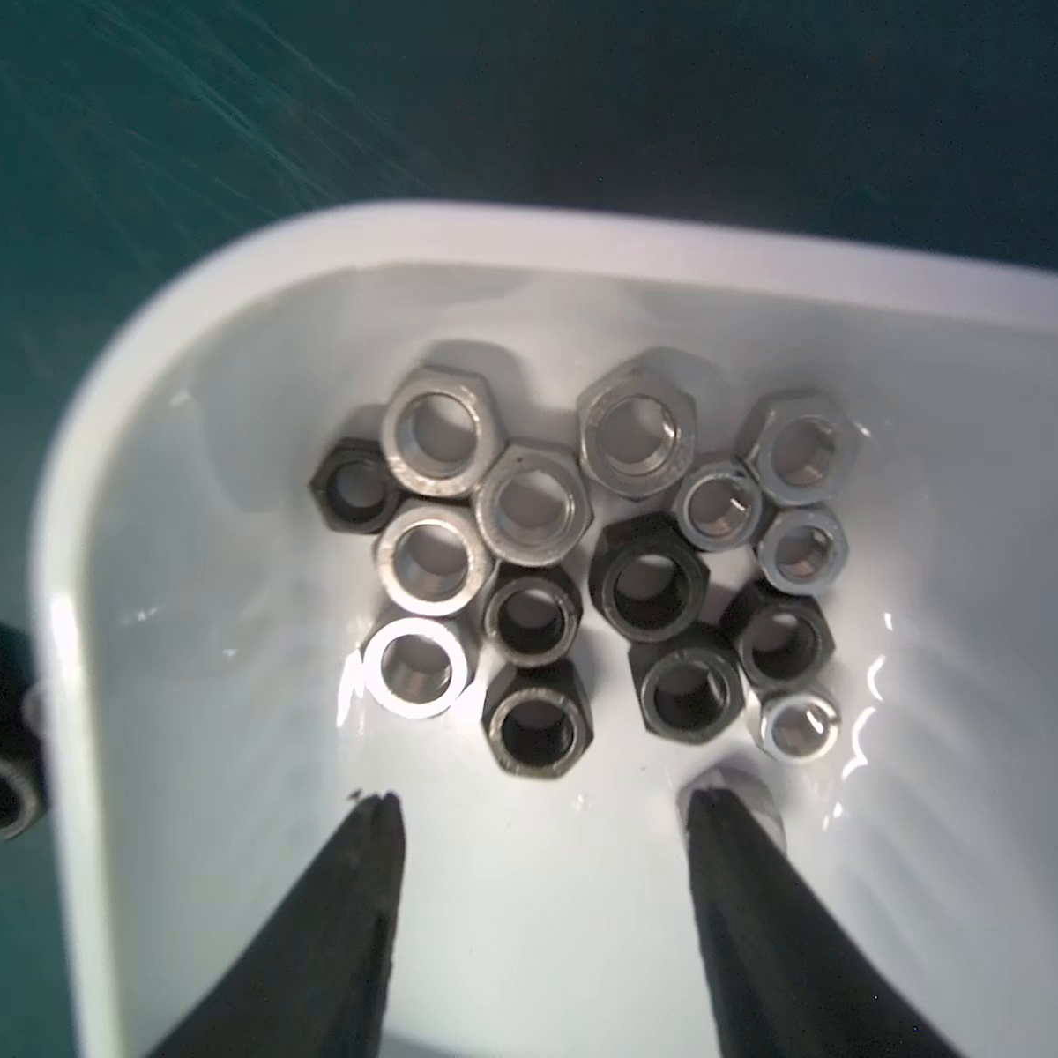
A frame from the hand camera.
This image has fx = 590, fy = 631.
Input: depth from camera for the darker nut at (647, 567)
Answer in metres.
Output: 0.134 metres
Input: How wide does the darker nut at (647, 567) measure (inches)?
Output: 0.9 inches
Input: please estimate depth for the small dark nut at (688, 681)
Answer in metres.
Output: 0.140 metres
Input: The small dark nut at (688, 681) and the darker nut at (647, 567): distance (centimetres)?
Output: 2.8 centimetres
